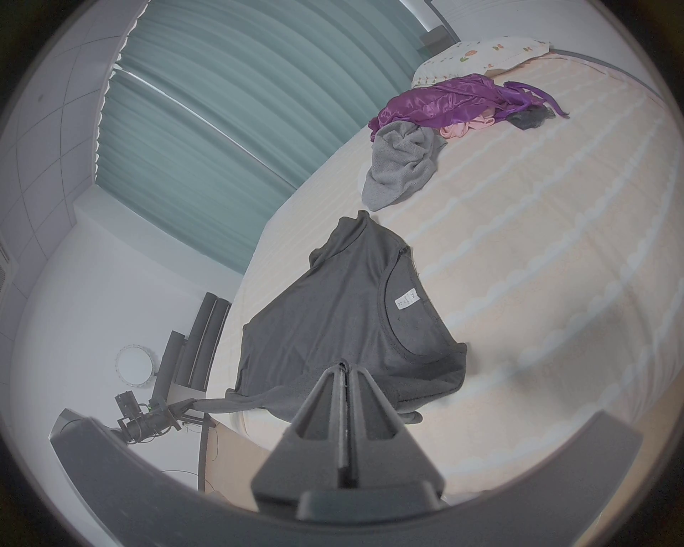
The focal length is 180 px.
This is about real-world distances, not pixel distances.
Find the distance between pixel column 474, row 285 and pixel column 234, row 233. Roughly is fine. Answer: around 236 cm
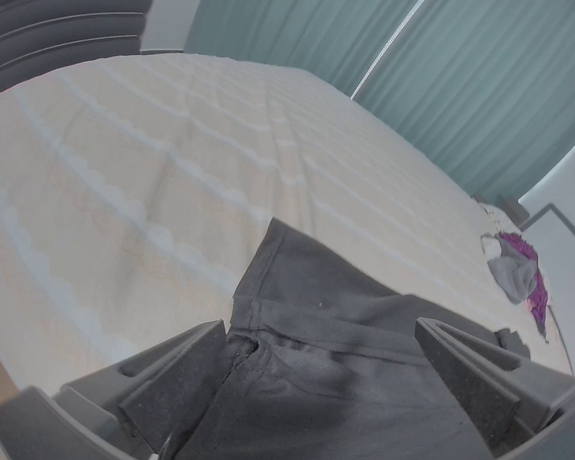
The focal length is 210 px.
Find the distance between pixel column 389, row 184 and pixel column 368, row 390. Roughly is fine. Answer: around 40 cm
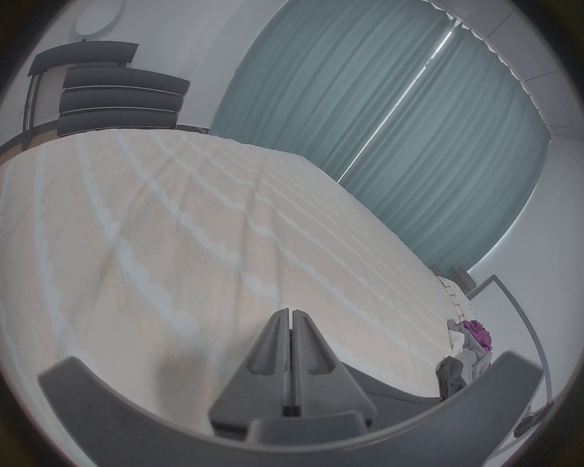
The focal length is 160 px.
Find the distance between pixel column 254, row 301 and pixel column 244, row 328. Roughly is fine. Answer: around 3 cm
